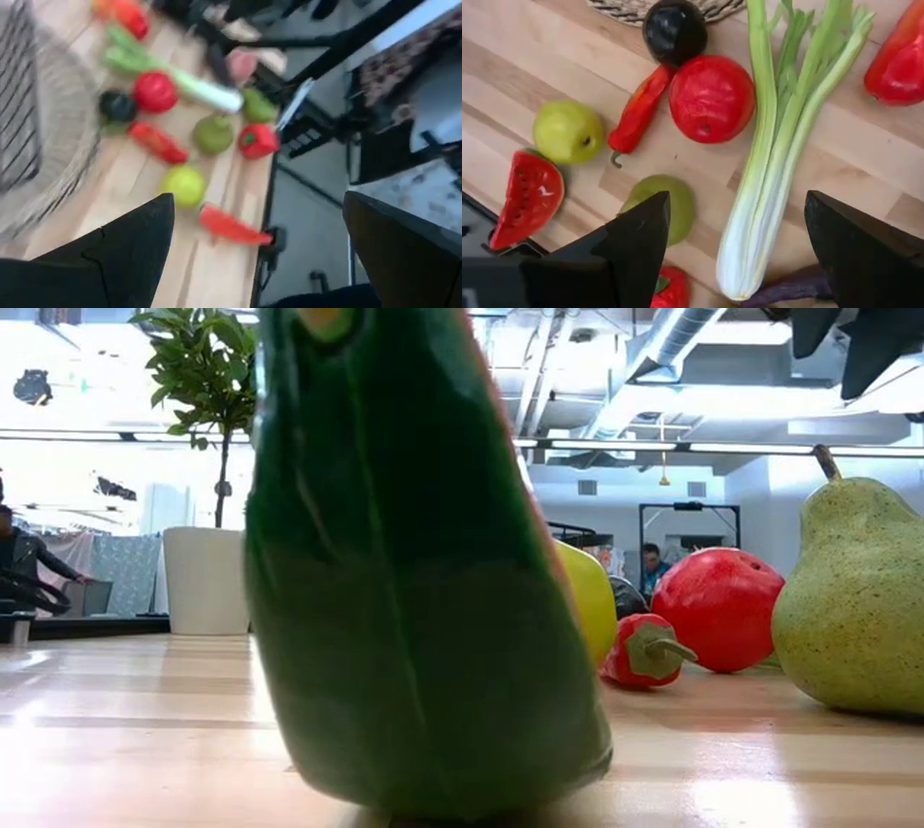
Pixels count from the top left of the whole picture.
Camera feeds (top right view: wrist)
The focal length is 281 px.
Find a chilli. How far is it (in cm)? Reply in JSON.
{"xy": [639, 109], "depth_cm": 30.5}
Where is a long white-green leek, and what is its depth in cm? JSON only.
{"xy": [766, 183], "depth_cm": 27.2}
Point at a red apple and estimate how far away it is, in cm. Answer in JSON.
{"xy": [710, 98], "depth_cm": 23.5}
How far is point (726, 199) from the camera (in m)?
0.32
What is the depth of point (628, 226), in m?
0.07
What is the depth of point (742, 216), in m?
0.28
